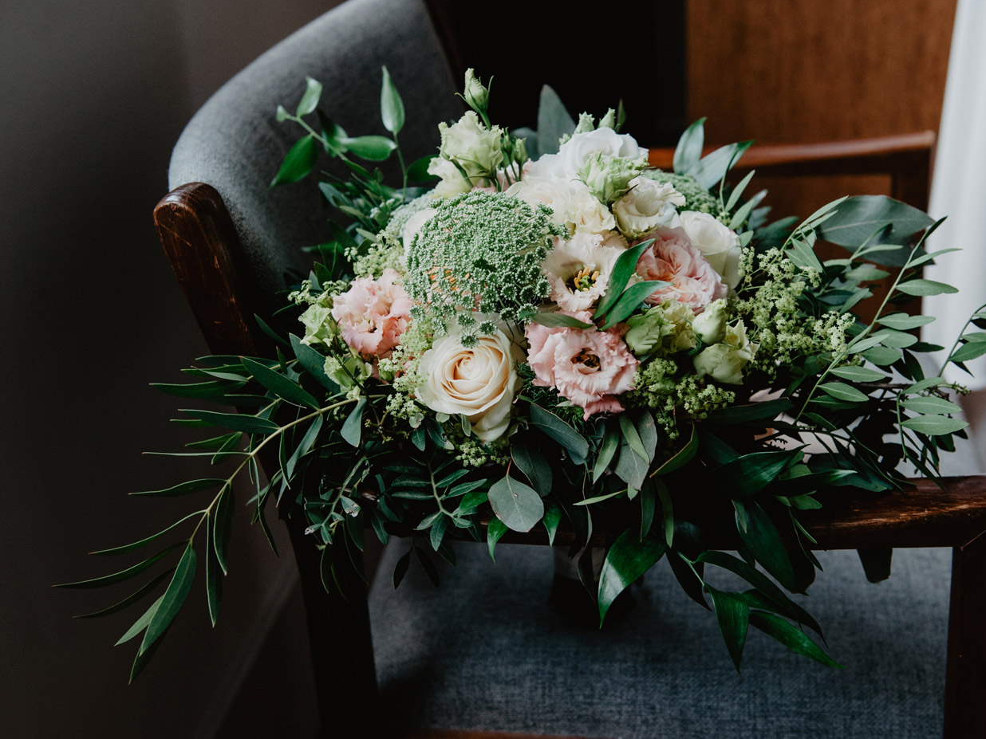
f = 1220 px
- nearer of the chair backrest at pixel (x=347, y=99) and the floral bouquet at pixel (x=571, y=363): The floral bouquet.
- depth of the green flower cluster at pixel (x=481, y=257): 674 millimeters.
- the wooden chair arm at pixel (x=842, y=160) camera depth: 1162 millimeters.
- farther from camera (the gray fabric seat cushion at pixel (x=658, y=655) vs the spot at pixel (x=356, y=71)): The spot at pixel (x=356, y=71).
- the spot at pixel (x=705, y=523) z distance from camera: 715 millimeters.
